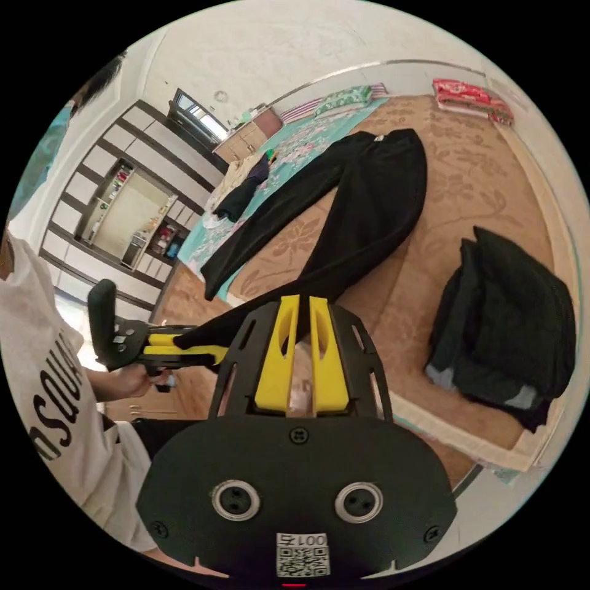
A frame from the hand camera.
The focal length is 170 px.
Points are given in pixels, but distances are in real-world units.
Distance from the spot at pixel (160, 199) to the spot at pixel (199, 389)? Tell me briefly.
approx 4.04 m
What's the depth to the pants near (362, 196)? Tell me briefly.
About 0.48 m.
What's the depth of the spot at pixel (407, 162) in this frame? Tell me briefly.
Maybe 0.44 m.
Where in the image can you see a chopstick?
I can't answer that: there isn't a chopstick in the photo.
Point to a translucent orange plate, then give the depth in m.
I don't see a translucent orange plate.
